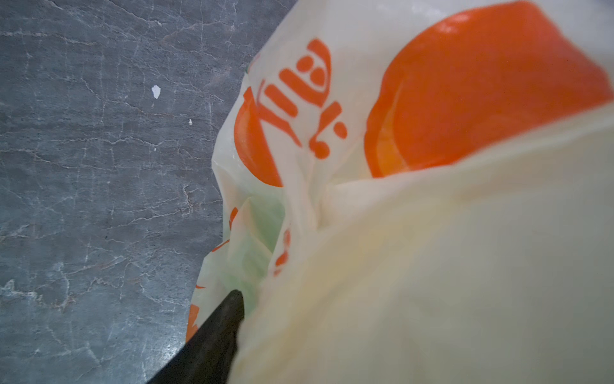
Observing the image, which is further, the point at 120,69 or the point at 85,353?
the point at 120,69

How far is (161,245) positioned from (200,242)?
26mm

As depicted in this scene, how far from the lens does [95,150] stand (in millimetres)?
156

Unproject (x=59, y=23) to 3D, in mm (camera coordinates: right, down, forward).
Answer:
(-188, -113, 162)

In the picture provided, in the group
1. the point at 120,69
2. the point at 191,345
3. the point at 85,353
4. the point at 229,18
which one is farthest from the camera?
the point at 229,18

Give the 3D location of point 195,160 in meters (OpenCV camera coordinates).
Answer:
(-0.089, -0.017, 0.171)

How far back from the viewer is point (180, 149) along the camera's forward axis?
169 millimetres

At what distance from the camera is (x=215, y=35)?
190 millimetres

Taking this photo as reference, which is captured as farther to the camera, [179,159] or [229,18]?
[229,18]

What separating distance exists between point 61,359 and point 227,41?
9.60 inches

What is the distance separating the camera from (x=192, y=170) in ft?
0.556

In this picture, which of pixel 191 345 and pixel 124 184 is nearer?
pixel 191 345

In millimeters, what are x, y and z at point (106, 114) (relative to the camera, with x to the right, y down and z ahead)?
(-150, -48, 161)

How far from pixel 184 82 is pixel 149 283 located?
147 millimetres

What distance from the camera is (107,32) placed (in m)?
0.169

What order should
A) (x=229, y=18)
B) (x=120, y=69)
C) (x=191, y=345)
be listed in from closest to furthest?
(x=191, y=345)
(x=120, y=69)
(x=229, y=18)

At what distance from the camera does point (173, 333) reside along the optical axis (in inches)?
5.93

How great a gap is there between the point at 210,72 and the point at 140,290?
0.545 feet

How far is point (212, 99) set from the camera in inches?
7.13

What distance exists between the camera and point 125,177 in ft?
0.517

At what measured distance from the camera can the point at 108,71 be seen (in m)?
0.166
